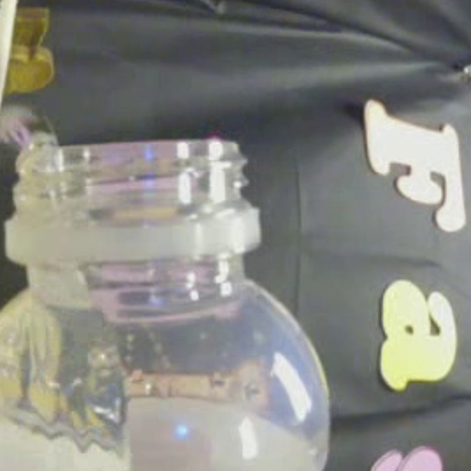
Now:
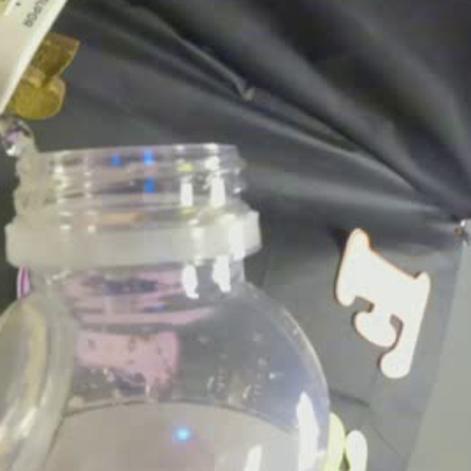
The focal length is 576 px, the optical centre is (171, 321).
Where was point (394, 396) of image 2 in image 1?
[459, 248]
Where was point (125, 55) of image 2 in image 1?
[92, 7]
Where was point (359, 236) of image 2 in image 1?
[373, 106]
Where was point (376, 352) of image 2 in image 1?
[429, 210]
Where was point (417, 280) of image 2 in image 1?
[442, 133]
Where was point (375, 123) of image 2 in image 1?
[350, 1]
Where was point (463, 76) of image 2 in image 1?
out of view
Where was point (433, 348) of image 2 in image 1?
out of view
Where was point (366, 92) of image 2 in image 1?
out of view
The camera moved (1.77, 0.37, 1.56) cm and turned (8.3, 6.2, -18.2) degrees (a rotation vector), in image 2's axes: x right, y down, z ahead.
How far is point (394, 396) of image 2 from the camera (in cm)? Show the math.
In image 1: (459, 248)
Lens distortion: too large to triangulate
Estimated depth ≈ 132.8 cm
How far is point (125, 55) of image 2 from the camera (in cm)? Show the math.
In image 1: (92, 7)
Lens distortion: too large to triangulate
Estimated depth ≈ 91.9 cm
